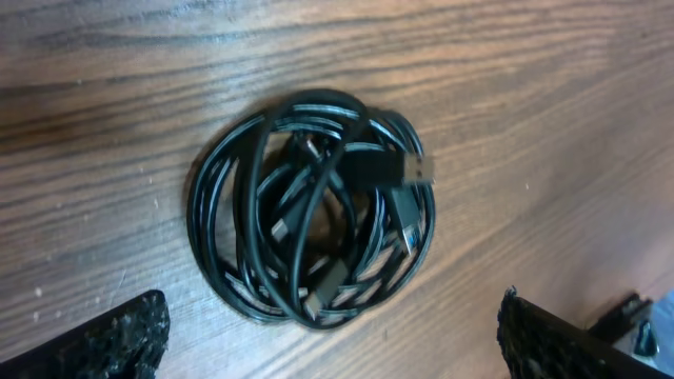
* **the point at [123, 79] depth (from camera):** 12.2 centimeters
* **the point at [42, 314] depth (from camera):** 13.4 centimeters
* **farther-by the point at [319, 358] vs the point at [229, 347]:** 3.2 centimeters
